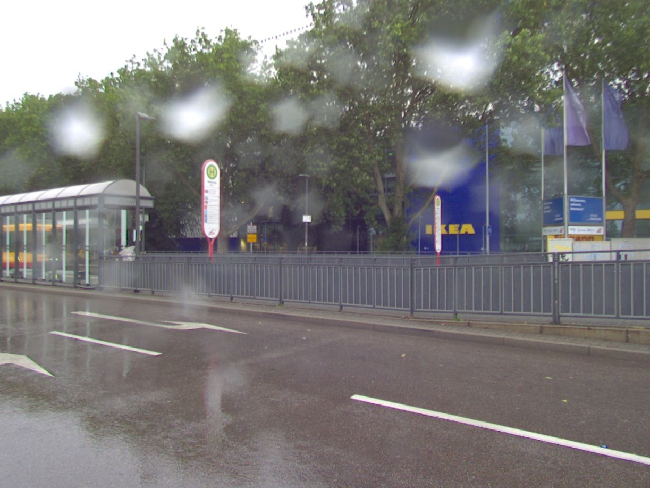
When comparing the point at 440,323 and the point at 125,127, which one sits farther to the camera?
the point at 125,127

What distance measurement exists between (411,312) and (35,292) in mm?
12006

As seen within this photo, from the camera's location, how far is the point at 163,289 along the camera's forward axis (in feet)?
41.6

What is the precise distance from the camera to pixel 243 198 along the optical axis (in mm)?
42933

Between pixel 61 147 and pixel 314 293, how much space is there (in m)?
51.3

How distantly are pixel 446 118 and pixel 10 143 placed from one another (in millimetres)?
47060

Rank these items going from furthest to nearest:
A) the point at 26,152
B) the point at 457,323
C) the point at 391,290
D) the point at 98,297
the point at 26,152 → the point at 98,297 → the point at 391,290 → the point at 457,323

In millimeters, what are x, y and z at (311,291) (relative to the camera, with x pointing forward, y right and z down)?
(9805, -270, 854)

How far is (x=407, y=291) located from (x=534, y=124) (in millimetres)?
24070

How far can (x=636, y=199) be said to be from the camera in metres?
34.3

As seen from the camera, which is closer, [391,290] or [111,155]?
[391,290]

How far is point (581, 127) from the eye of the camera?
30294 millimetres

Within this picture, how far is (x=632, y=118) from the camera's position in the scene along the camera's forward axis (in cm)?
3787

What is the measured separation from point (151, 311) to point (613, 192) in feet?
106

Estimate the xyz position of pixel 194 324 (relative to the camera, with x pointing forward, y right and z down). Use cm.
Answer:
(1184, -296, 177)

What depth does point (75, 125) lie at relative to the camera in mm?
43942

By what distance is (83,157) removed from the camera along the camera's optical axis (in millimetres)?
44439

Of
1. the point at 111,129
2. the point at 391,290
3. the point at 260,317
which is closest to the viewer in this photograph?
the point at 391,290

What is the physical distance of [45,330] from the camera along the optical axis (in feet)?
58.4

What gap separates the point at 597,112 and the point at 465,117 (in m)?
14.7

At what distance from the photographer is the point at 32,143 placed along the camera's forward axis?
54145mm

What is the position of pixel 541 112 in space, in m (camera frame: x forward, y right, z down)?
(27.86, 11.00, -6.54)

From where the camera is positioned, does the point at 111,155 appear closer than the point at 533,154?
No
